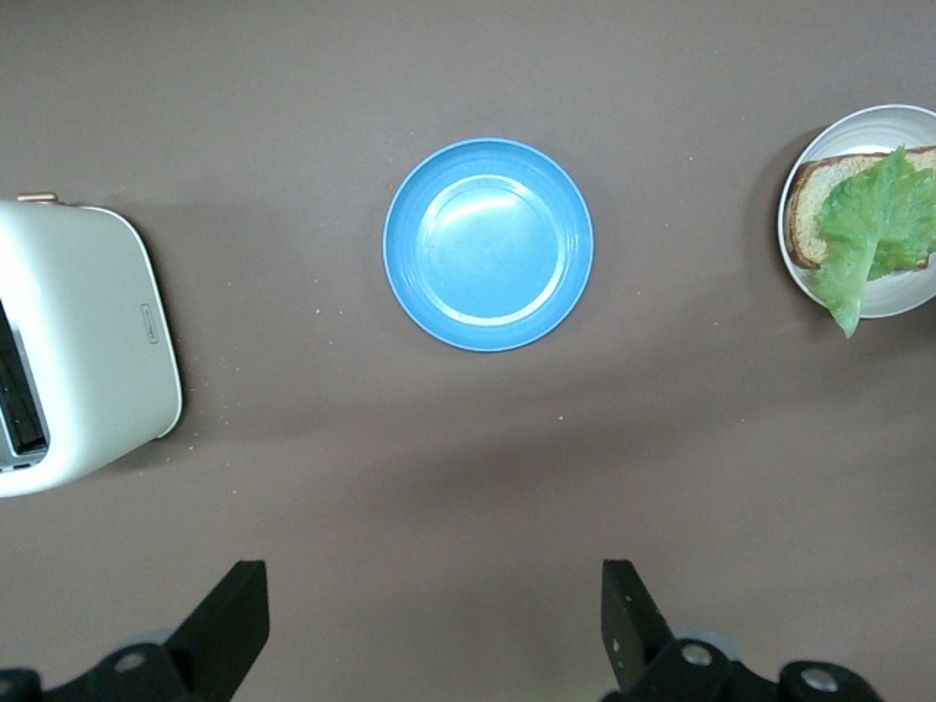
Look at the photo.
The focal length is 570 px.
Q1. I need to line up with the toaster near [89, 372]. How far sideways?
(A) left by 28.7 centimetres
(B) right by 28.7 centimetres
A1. A

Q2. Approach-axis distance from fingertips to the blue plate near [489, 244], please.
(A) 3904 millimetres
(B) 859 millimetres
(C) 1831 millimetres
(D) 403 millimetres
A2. D

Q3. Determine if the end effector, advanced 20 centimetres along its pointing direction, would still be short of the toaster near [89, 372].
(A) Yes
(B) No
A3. A

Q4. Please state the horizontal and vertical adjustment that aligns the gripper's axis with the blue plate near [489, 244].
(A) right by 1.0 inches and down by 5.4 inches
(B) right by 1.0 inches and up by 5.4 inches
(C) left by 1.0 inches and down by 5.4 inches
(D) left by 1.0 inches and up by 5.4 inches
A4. B

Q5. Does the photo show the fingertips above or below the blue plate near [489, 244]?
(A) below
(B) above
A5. A

